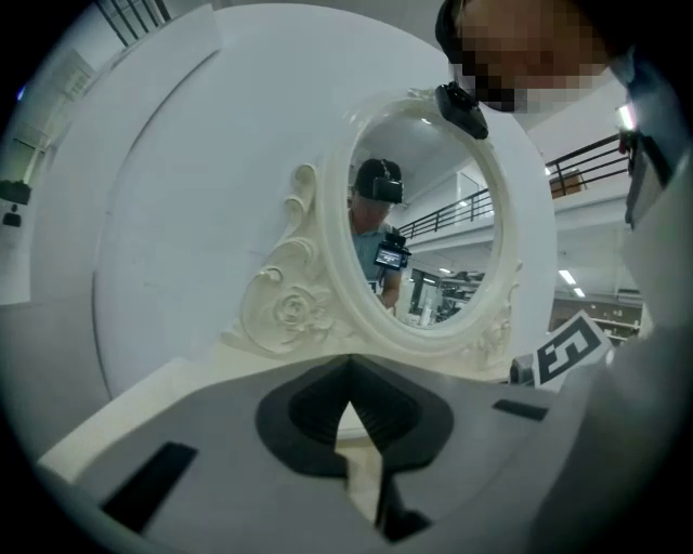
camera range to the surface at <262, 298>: 8.8 in.
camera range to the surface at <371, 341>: 10.2 in.
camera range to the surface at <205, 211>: 9.9 in.
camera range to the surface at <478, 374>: 12.2 in.
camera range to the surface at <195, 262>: 9.9 in.
